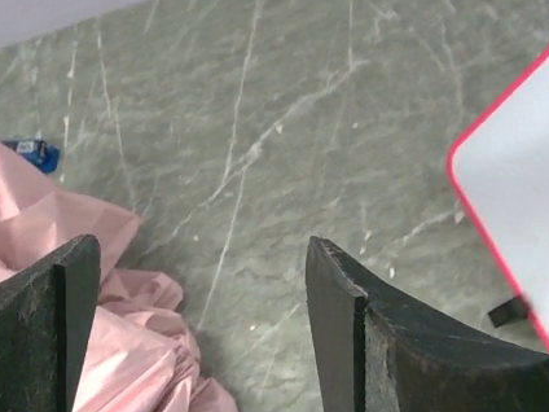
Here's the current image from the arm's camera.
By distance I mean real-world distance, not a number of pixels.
A straight line from the spot at 487,219 to the spot at 382,209 would be 9.1 cm long.
The spot at 262,329 has a depth from the camera of 49.8 cm.
Going straight from the spot at 0,331 to the spot at 262,329 covers 42.3 cm.
Along the camera's viewing axis, the spot at 355,17 is 61.8 cm out.
Between the spot at 0,331 and the spot at 487,219, the nearer to the camera turns out to be the spot at 0,331.
